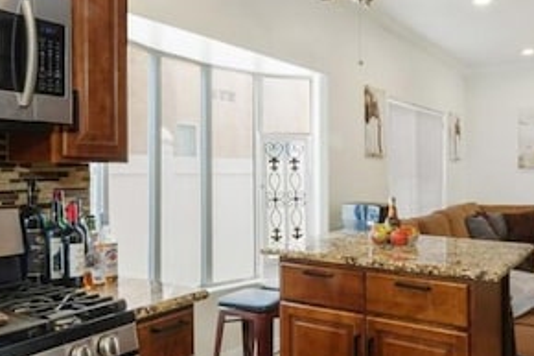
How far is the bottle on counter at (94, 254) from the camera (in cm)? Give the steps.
Edge pixels: (89, 212), (95, 286)
Actual size ≈ 28.1 cm
Apparent size = √((95 − 89)² + (286 − 212)²) = 74 px
Focal length ≈ 560 px
Distance from the camera = focal length × actual size ÷ apparent size = 560 × 28.1 ÷ 74 = 212.6 cm
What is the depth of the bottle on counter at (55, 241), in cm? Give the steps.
Edge pixels: (53, 193), (57, 280)
Actual size ≈ 31.3 cm
Apparent size = √((57 − 53)² + (280 − 193)²) = 87 px
Distance from the camera = focal length × actual size ÷ apparent size = 560 × 31.3 ÷ 87 = 201.5 cm
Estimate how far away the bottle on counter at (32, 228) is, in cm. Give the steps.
Edge pixels: (29, 178), (39, 279)
Actual size ≈ 36.8 cm
Apparent size = √((39 − 29)² + (279 − 178)²) = 101 px
Distance from the camera = focal length × actual size ÷ apparent size = 560 × 36.8 ÷ 101 = 204.0 cm
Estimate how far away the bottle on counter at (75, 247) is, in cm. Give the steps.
Edge pixels: (76, 200), (79, 283)
Actual size ≈ 30.3 cm
Apparent size = √((79 − 76)² + (283 − 200)²) = 83 px
Distance from the camera = focal length × actual size ÷ apparent size = 560 × 30.3 ÷ 83 = 204.4 cm
